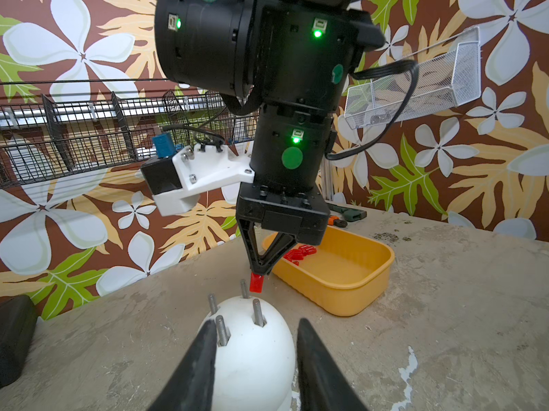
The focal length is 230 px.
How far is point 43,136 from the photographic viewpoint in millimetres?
441

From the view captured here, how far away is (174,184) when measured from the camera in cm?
18.3

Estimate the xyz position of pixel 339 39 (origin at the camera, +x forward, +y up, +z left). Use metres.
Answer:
(0.138, 0.092, -0.038)

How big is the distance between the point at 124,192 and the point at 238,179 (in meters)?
0.515

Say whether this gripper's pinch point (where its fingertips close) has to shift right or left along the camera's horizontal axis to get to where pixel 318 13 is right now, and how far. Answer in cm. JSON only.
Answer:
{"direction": "right", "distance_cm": 3.1}

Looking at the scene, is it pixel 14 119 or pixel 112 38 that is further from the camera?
pixel 112 38

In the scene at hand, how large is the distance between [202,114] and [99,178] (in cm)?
30.0

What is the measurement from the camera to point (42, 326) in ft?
1.452

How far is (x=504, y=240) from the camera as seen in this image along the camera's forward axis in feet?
1.743

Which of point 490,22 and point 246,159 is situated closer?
point 246,159

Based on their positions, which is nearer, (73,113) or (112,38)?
(73,113)

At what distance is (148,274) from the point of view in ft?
2.008

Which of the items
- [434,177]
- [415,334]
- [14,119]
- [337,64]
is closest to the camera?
[337,64]

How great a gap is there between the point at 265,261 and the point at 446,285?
37.1 cm

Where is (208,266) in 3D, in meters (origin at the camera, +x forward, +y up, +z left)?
(0.581, -0.146, 0.171)

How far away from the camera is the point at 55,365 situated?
0.352 m

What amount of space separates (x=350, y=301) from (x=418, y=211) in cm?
53.0

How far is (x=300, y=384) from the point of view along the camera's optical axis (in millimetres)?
89

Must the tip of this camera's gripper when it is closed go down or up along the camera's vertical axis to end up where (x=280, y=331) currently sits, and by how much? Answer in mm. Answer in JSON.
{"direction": "down", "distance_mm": 75}

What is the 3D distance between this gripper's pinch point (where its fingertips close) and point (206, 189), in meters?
0.113

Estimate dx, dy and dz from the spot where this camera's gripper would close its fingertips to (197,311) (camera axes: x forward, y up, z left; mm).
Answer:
(337, -140, 141)

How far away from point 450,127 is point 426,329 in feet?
1.681

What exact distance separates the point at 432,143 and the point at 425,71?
0.179 metres

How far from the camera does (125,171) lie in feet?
1.788

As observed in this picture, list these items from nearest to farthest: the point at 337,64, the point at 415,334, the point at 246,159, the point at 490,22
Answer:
1. the point at 337,64
2. the point at 246,159
3. the point at 415,334
4. the point at 490,22

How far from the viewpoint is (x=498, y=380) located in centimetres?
28.1

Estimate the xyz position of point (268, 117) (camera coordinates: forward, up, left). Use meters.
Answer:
(0.162, 0.058, 0.005)
